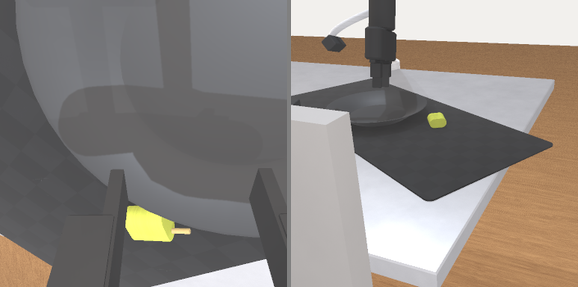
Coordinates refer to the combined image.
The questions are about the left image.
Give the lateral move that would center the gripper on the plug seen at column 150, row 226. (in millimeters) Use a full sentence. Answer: The sideways correction needed to align the end effector with the plug seen at column 150, row 226 is 19 millimeters to the left.
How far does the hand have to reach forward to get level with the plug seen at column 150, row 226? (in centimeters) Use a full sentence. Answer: The fingertips would come level with the plug seen at column 150, row 226 after a forward move of 4.8 centimeters.
